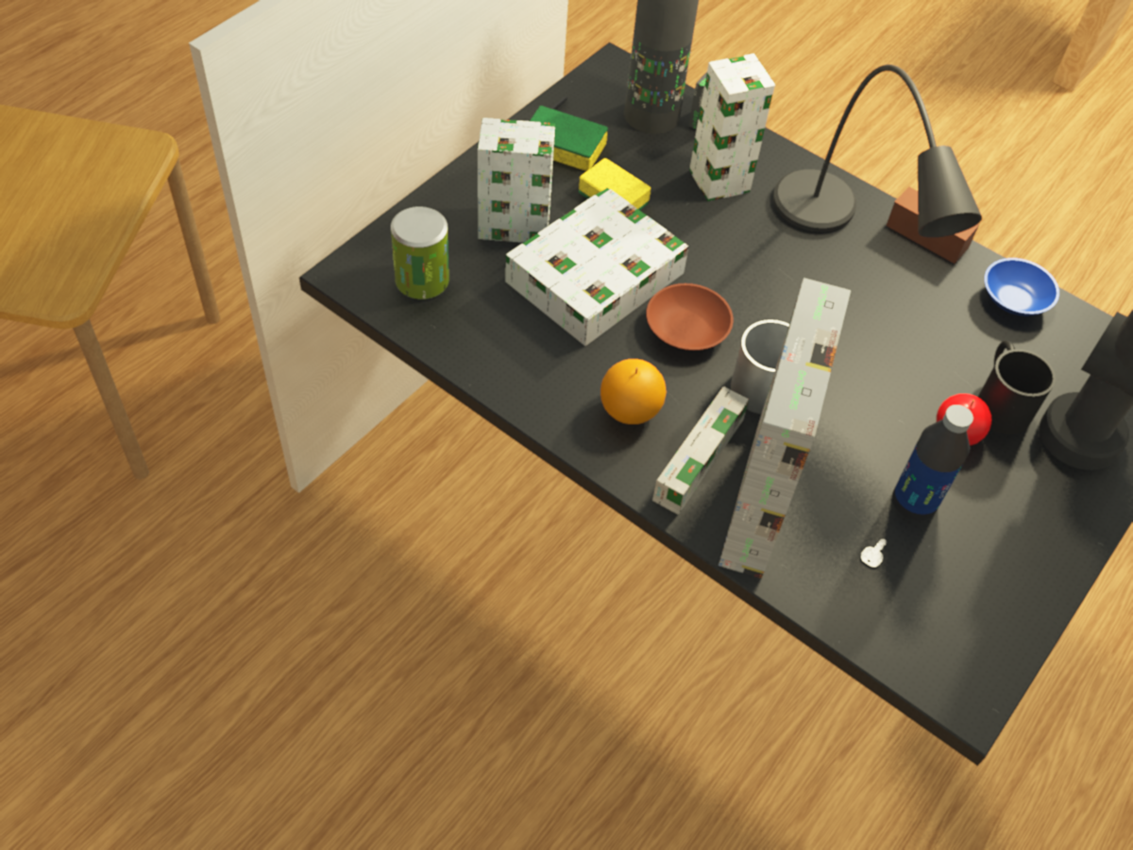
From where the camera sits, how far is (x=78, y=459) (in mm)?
2281

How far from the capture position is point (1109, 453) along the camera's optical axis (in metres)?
1.571

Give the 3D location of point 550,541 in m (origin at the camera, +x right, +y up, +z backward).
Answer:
(-0.028, -0.210, -2.233)

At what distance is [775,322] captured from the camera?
1.595m

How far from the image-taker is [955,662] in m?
1.426

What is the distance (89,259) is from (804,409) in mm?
1239

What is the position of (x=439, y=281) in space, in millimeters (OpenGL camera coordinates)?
(-172, 194, -1686)

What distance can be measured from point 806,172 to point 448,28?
1.893 feet

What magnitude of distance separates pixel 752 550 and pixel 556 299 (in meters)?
0.446

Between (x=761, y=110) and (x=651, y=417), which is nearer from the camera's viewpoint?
(x=651, y=417)

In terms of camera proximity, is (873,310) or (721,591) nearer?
(873,310)

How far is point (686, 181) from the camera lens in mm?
1870

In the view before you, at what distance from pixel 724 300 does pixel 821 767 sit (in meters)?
0.814

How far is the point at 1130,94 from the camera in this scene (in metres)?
3.069

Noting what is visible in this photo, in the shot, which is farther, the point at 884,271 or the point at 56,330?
the point at 56,330

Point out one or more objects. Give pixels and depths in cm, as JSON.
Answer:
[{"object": "box", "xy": [731, 126], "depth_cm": 173.6}, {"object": "bowl", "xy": [689, 316], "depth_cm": 170.7}]

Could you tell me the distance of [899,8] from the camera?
10.579 feet

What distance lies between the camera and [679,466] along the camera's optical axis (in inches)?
59.41
